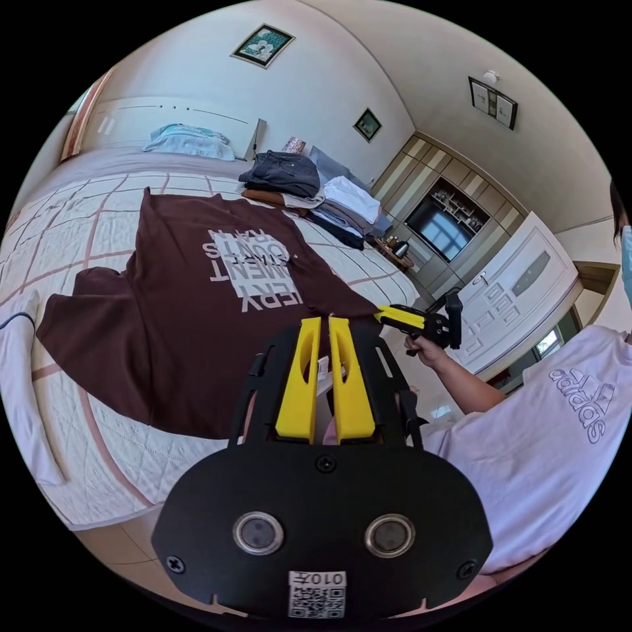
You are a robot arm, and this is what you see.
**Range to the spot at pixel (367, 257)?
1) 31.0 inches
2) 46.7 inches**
1) 31.0 inches

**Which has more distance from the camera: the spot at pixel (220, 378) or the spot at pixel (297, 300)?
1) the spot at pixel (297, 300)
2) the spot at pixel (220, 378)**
1) the spot at pixel (297, 300)

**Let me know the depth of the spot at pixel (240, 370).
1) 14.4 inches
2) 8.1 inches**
2) 8.1 inches

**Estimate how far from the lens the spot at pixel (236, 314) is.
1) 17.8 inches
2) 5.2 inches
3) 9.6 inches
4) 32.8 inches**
3) 9.6 inches

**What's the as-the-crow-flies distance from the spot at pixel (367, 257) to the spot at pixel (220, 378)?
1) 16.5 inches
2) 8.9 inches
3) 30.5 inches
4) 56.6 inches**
3) 30.5 inches

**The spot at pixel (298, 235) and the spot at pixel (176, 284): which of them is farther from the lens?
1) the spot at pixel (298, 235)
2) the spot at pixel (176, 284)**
1) the spot at pixel (298, 235)

